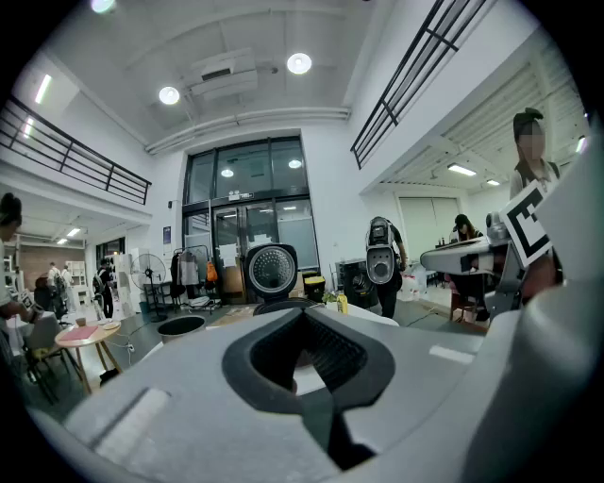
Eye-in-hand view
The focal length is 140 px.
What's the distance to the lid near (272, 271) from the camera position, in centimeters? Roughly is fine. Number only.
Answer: 68
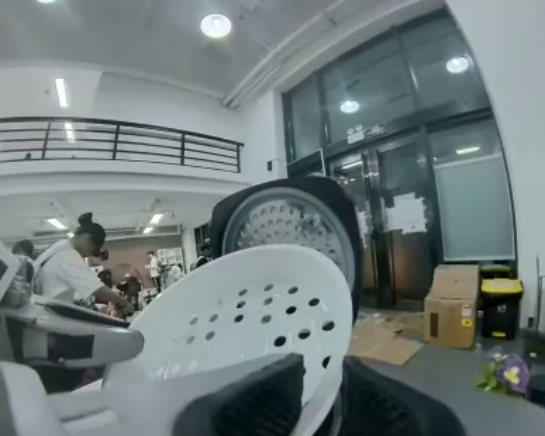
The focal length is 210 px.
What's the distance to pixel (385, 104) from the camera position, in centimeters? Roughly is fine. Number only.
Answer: 274
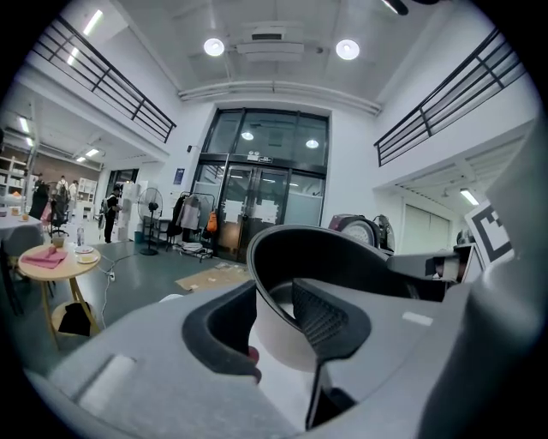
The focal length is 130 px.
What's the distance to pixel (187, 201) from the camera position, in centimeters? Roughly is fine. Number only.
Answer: 263
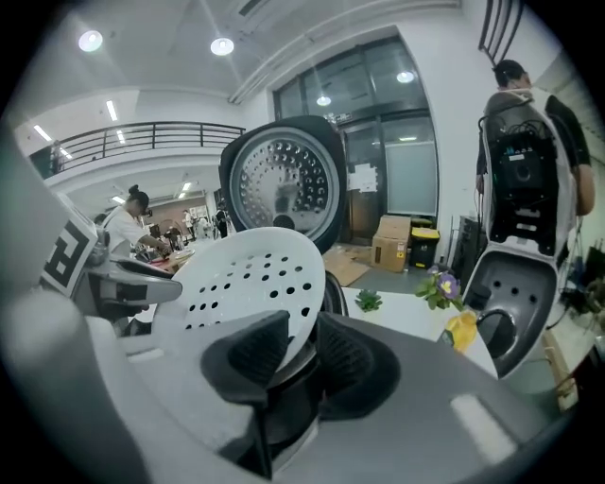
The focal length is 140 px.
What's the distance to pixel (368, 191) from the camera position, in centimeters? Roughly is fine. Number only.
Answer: 249
